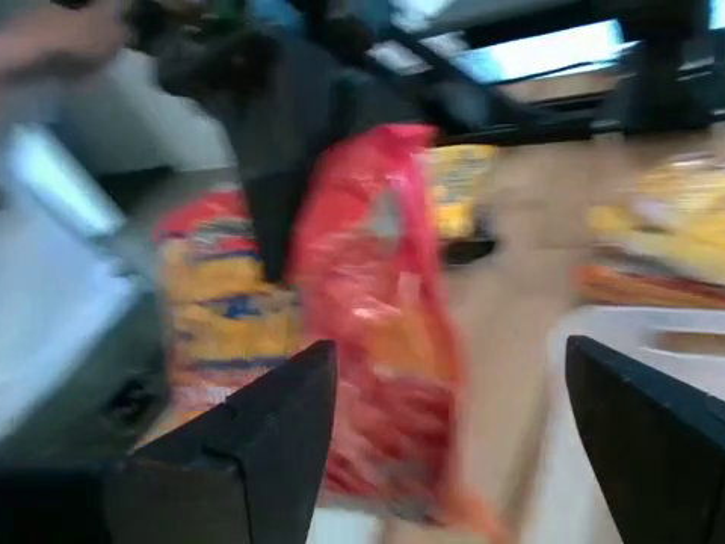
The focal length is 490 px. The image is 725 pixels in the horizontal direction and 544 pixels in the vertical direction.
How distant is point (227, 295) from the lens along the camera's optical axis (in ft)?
0.631

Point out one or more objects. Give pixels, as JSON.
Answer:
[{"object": "blurred packet", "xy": [370, 340]}]

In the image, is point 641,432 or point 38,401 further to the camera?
point 38,401

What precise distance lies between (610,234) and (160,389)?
39.2 cm

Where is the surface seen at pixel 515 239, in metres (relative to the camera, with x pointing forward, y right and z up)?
(0.438, 0.141, 0.030)

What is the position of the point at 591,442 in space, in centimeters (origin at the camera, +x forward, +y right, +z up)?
(8.9, 4.3, -3.2)

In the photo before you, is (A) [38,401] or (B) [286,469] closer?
(B) [286,469]

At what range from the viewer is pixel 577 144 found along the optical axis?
51.3 cm

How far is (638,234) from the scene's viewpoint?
0.958 feet

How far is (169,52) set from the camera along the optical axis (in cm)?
18.5

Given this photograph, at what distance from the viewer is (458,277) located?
0.429m

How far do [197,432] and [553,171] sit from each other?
498 millimetres

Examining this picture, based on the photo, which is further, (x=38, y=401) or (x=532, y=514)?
(x=38, y=401)

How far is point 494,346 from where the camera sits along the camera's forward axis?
0.354m

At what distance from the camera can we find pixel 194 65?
0.168m

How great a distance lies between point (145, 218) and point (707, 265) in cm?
382.2

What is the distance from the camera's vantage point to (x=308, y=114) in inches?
6.25

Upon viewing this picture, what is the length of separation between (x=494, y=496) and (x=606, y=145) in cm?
38.3
